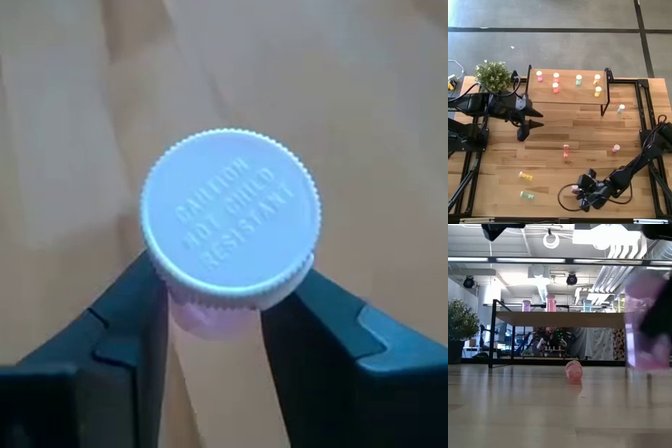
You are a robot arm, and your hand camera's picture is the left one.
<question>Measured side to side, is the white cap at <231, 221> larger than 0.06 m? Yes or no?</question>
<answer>No.</answer>
